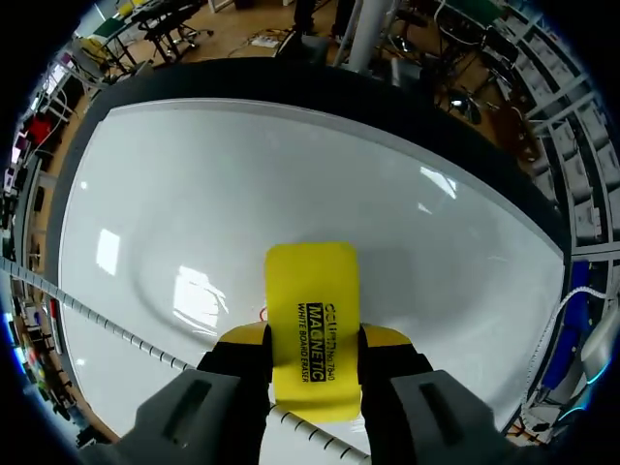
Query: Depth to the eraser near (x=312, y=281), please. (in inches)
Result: 3.8 in.
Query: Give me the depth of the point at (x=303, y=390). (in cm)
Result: 8.3 cm.
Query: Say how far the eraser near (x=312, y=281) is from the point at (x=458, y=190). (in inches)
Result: 6.2 in.
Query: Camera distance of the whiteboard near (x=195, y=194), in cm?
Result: 13.7 cm.
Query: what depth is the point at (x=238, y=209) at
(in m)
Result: 0.138 m.
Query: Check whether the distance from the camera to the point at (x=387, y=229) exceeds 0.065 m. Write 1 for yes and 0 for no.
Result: 1
